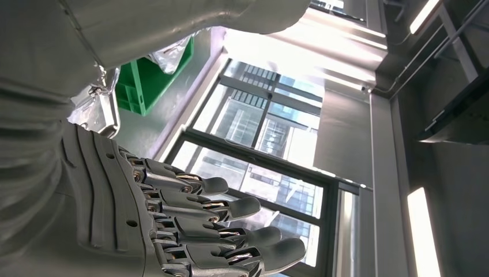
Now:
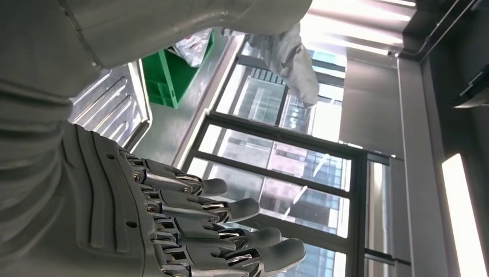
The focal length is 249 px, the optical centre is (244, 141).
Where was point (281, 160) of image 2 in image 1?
[255, 184]
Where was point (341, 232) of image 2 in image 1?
[310, 261]
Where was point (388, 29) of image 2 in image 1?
[363, 66]
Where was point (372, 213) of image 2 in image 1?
[341, 242]
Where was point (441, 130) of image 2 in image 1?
[407, 164]
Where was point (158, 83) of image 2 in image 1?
[126, 86]
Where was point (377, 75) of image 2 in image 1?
[351, 108]
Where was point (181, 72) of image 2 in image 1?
[154, 79]
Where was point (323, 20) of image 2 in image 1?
[304, 51]
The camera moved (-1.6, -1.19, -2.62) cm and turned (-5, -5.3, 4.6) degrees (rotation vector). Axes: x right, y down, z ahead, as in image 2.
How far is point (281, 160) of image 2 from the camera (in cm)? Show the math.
Same point in image 1: (255, 184)
Lens distortion: small
Without the rotation = (255, 184) rotated by (5, 5.3, -4.6) degrees = (281, 160)
Parallax in x = 281 - 281 = 0 px, too small to triangulate
Depth ~ 303.5 cm
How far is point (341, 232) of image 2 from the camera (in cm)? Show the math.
Same point in image 1: (310, 261)
Lens distortion: small
Without the rotation = (310, 261) rotated by (5, 5.3, -4.6) degrees = (341, 232)
Parallax in x = 341 - 341 = 0 px, too small to triangulate
Depth ~ 256.8 cm
